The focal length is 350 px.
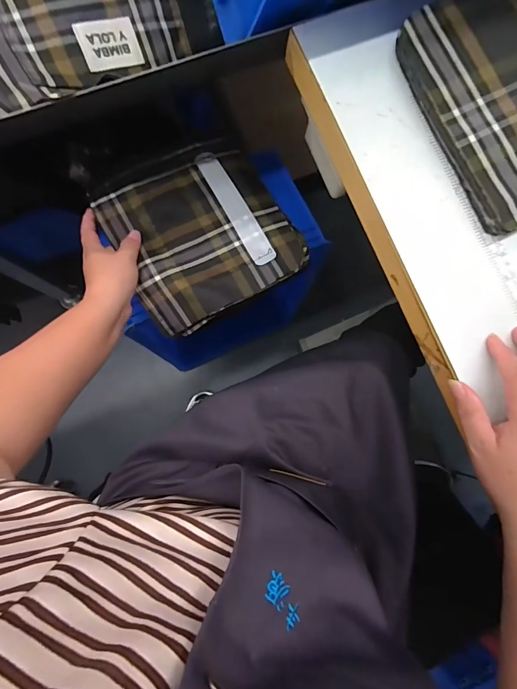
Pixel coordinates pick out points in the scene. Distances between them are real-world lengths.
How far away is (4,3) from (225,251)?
1.026 ft

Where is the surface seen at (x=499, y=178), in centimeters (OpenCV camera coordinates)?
(22.4, -15.4, 32.9)

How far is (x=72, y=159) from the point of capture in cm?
70.0

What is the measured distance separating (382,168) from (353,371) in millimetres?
254

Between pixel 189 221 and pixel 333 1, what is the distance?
0.273 m

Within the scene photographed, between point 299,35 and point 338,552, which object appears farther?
point 299,35

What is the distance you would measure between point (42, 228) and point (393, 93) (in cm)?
67.8

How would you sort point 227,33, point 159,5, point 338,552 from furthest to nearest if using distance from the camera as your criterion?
point 227,33 > point 159,5 > point 338,552

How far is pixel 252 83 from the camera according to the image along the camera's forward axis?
2.288ft

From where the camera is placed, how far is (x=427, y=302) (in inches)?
13.23

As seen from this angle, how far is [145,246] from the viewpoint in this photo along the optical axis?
467mm

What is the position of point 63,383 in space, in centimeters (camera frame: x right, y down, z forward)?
(-19.5, 3.9, 35.4)

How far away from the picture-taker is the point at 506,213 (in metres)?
0.328

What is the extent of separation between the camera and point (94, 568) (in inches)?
6.79

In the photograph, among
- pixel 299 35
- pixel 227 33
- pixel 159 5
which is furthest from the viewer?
pixel 227 33

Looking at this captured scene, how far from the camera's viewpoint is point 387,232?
34.3 centimetres

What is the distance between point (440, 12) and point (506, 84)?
9.4cm

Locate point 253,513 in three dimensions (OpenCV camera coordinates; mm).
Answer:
(-3, 111, 232)

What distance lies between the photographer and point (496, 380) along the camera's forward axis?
0.326m

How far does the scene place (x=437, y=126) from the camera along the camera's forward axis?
0.336 meters

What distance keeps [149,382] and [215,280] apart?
69.7cm

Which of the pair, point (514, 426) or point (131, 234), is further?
point (131, 234)
